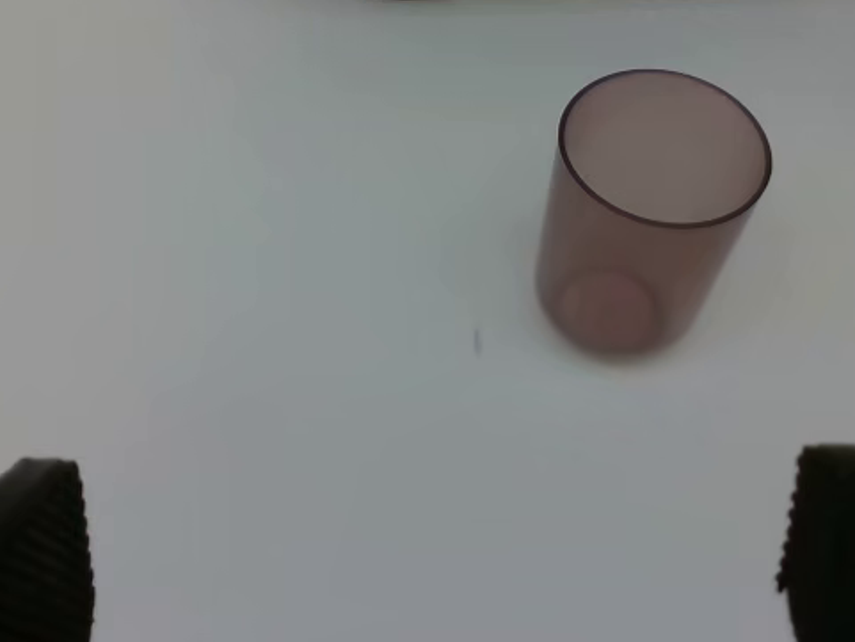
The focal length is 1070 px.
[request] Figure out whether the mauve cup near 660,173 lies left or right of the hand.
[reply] right
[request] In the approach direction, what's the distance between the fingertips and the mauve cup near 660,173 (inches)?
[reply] Something like 10.5 inches.
